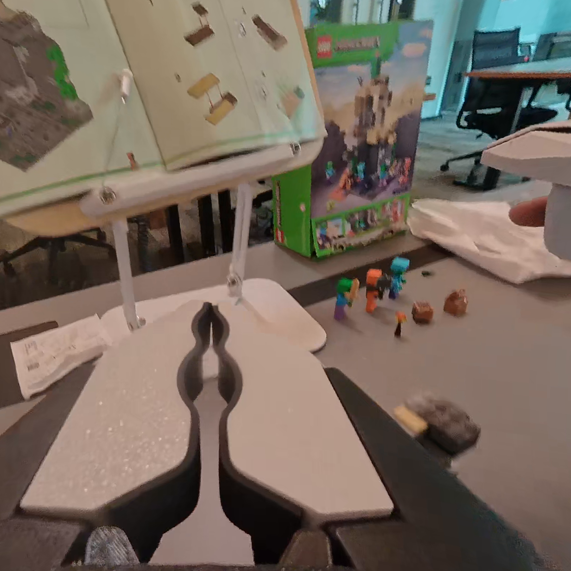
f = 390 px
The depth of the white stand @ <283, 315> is 44.5 cm.
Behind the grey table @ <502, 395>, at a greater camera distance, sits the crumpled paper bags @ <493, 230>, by 22.3 cm.
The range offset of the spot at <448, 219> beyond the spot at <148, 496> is 59.1 cm.
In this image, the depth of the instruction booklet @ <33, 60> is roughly 24.3 cm.
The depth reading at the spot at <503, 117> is 328.2 cm.
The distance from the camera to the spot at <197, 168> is 31.1 cm.
